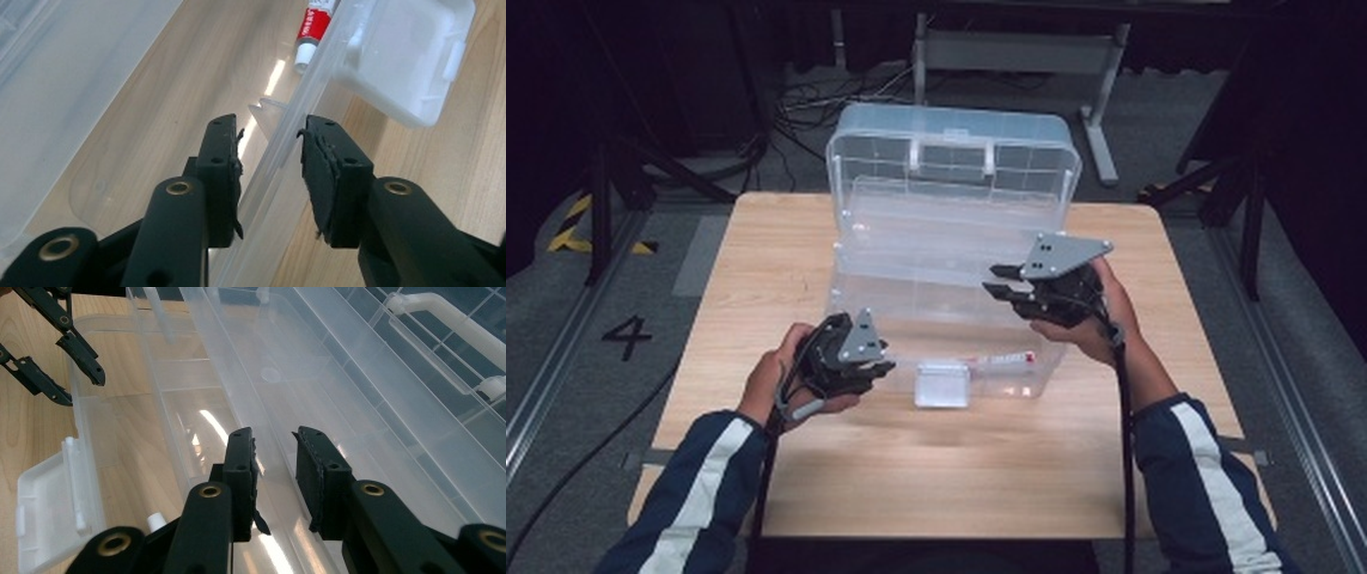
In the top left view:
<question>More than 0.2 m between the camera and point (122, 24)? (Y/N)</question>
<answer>Y</answer>
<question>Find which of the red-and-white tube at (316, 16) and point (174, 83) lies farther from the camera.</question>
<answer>Point (174, 83) sits farther back.</answer>
